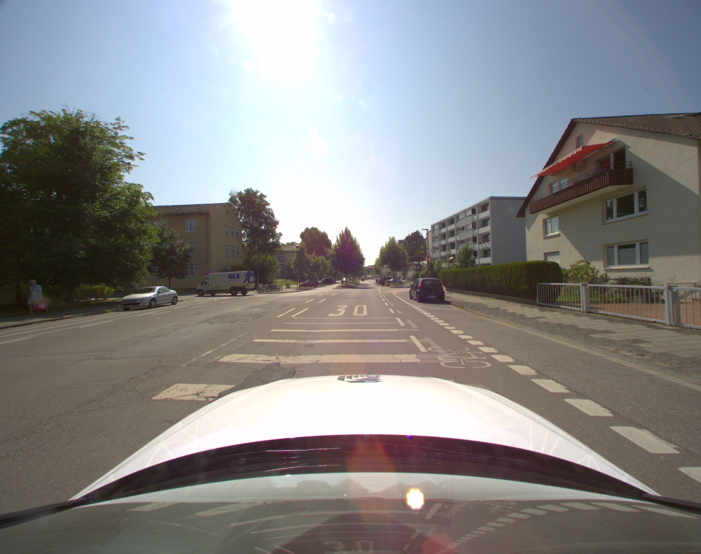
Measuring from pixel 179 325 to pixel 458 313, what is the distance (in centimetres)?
1059

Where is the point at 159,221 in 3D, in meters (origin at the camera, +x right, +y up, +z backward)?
(-32.37, 8.74, -43.28)

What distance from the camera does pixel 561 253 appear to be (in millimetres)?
19941

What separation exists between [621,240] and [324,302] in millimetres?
17892

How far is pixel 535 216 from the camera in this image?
74.9 feet

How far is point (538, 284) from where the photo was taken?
11809 millimetres

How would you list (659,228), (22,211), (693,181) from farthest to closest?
(22,211) > (659,228) > (693,181)

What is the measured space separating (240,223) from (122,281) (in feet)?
113

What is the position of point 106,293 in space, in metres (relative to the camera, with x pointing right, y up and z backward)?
(-22.13, -1.55, -23.29)

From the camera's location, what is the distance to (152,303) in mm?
16477

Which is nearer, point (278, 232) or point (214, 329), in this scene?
point (214, 329)

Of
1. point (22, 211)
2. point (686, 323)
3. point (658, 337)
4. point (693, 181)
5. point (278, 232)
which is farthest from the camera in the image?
point (278, 232)

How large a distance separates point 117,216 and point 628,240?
110ft

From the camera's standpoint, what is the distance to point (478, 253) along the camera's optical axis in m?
48.0

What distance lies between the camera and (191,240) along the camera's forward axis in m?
42.9

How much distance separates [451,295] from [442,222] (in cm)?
4743

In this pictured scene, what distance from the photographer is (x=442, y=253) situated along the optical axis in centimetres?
6215

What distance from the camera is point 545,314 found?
944 centimetres

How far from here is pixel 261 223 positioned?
54.7 m

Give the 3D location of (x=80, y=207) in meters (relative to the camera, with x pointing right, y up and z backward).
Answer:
(-17.82, 4.32, -16.99)

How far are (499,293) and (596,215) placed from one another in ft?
28.7

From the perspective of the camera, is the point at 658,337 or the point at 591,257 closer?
the point at 658,337
